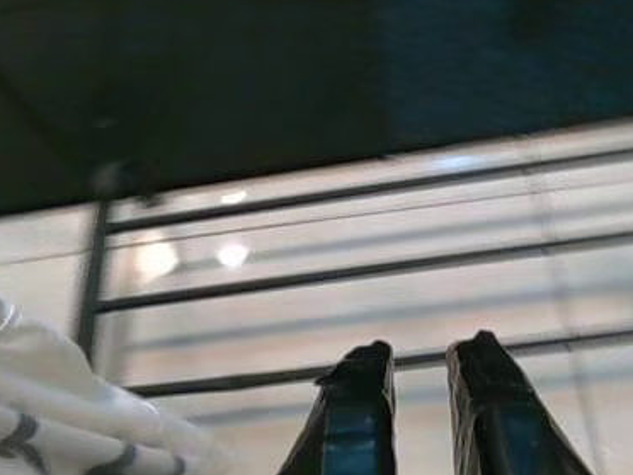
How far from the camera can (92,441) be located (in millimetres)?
457

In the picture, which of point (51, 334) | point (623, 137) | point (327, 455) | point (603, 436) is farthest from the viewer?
point (623, 137)

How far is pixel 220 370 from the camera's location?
828 mm

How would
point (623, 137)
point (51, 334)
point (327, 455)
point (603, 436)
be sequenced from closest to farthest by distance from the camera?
point (327, 455)
point (51, 334)
point (603, 436)
point (623, 137)

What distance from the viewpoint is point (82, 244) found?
0.968 m

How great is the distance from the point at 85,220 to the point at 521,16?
0.688m

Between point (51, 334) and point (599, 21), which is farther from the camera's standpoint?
point (599, 21)

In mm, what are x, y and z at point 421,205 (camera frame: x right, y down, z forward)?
(137, -41, 889)

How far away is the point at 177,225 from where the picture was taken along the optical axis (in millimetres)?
877

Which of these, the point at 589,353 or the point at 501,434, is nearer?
the point at 501,434

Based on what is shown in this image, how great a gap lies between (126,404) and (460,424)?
0.449 meters

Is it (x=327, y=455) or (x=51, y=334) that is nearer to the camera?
(x=327, y=455)

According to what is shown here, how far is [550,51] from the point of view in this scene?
3.125 ft

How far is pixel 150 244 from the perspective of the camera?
947 mm

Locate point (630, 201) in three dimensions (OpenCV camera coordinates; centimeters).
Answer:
(38.9, -4.4, 83.1)

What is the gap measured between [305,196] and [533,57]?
39.2 cm

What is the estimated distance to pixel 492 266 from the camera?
821mm

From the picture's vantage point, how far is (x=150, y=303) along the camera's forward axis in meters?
0.768

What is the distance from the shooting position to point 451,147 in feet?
3.002

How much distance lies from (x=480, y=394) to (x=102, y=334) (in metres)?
0.868

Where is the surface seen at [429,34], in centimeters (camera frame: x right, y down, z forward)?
(16.6, -29.4, 101.2)

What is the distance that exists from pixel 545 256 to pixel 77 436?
0.576m

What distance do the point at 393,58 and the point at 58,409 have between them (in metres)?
0.723
